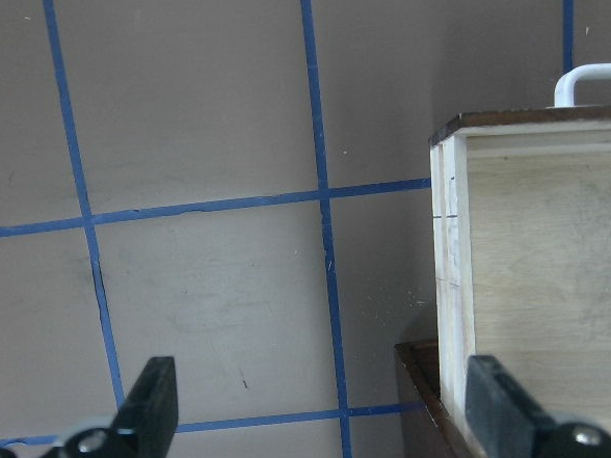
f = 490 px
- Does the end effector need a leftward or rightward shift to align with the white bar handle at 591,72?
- right
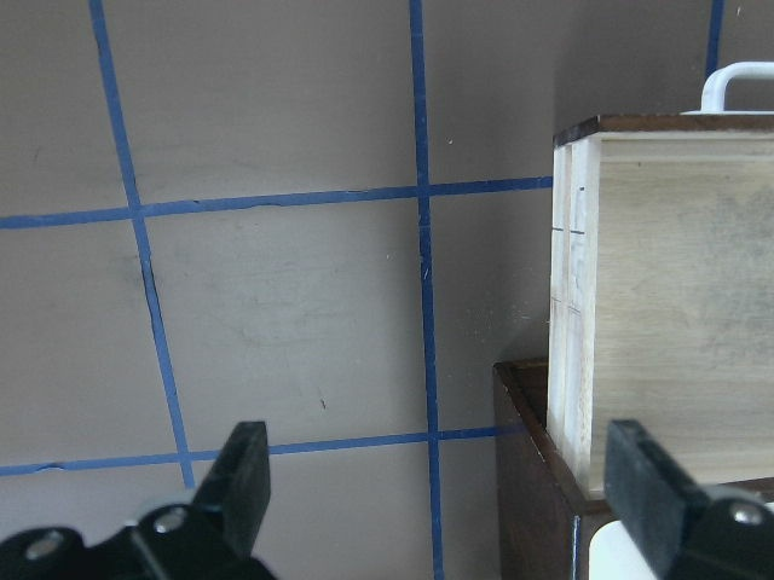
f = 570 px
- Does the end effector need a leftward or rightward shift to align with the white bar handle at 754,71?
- right
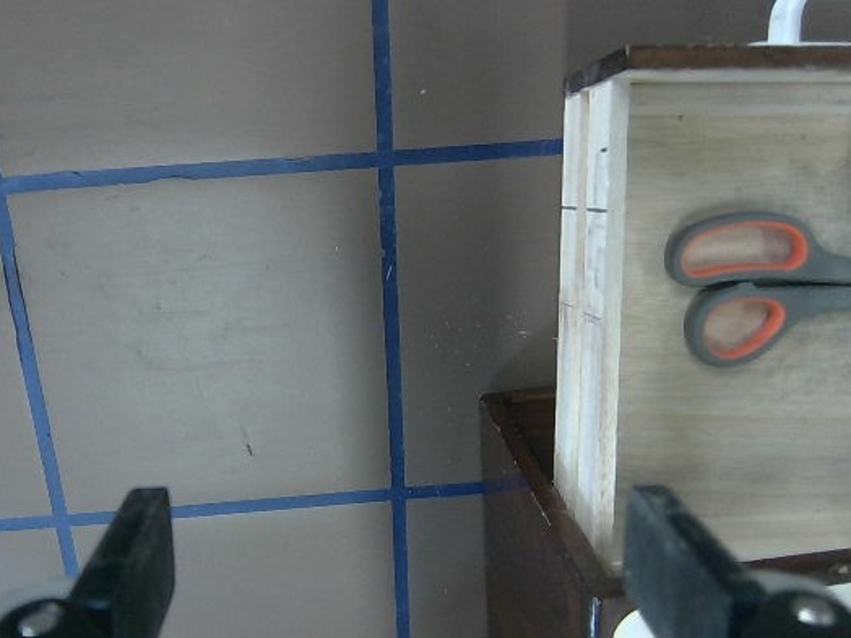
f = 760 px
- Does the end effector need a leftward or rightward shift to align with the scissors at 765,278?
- right
